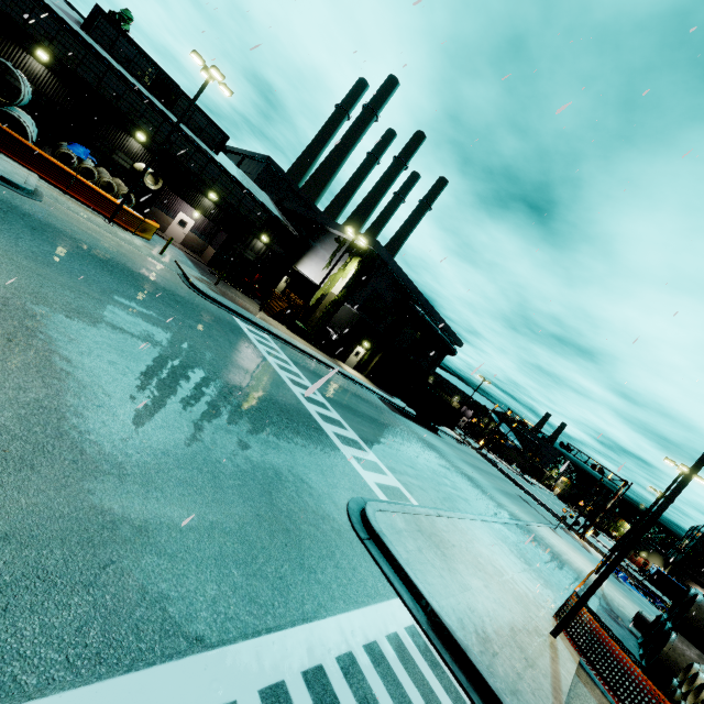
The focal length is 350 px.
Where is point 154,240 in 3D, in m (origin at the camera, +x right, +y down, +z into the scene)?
(-14.13, -7.99, 25.19)

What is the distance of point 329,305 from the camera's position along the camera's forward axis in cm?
3092

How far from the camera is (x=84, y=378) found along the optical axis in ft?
21.4

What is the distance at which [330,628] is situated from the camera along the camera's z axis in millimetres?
5281

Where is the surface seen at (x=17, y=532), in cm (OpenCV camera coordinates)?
(-346, 187, 363)

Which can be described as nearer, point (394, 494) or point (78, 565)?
point (78, 565)

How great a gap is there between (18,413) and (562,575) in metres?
22.7

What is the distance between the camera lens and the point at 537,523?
30.6 metres

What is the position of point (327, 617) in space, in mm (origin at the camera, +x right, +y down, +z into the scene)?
(-382, 4095, 5426)

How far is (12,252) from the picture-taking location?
906 centimetres

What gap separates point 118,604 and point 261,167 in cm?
5688

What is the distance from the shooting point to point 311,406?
50.0ft

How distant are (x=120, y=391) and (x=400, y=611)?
6.97 m

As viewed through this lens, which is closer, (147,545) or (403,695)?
(147,545)

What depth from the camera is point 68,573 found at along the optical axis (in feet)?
11.9

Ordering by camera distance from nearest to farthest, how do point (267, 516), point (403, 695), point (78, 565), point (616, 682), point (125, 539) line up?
point (78, 565)
point (125, 539)
point (403, 695)
point (267, 516)
point (616, 682)

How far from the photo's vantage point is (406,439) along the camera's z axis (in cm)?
2378

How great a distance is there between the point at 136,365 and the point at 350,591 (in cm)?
669

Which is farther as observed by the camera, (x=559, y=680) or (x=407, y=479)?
(x=407, y=479)

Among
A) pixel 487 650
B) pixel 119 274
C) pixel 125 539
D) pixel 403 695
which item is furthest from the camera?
pixel 119 274

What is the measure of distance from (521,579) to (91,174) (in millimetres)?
31654

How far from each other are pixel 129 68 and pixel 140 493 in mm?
33743

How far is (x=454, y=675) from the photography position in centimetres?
616
